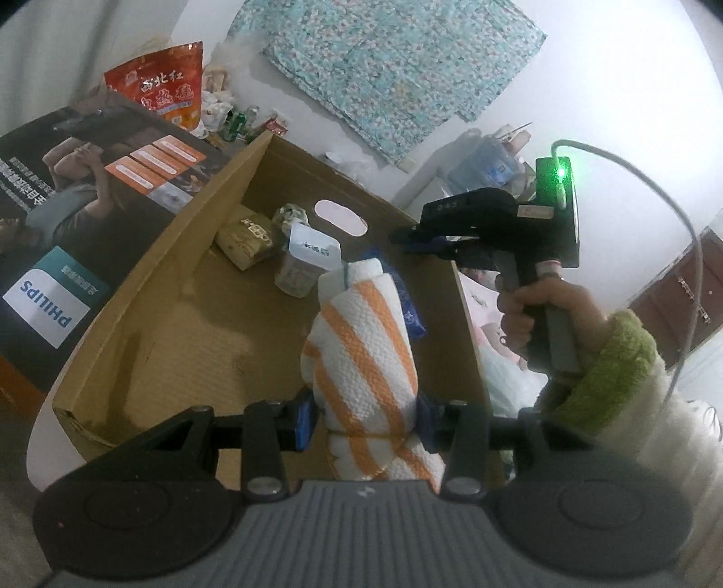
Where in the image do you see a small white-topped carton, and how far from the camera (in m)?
(307,262), 0.342 m

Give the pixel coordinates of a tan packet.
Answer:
[246, 239]

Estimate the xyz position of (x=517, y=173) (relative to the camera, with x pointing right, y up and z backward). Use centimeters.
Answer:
(80.7, 69.8, -154.1)

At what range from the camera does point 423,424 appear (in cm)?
10.6

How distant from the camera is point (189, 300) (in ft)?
0.960

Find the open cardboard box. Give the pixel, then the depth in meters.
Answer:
(135,343), 0.182 meters

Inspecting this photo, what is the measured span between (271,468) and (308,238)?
326 millimetres

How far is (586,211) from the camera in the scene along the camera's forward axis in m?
1.793

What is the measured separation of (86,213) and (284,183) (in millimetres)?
273

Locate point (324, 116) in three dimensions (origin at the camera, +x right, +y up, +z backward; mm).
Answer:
(-222, 1023, -1592)

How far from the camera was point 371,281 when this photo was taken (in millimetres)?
127

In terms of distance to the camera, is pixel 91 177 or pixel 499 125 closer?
pixel 91 177

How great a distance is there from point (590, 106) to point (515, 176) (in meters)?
0.743

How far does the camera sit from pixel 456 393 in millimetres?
307

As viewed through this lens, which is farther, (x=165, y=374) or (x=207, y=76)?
(x=207, y=76)

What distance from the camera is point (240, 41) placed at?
4.097 feet

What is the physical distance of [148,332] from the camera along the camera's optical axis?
20.7 cm

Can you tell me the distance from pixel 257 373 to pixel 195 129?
1.467m

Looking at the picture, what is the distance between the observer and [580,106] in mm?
1394
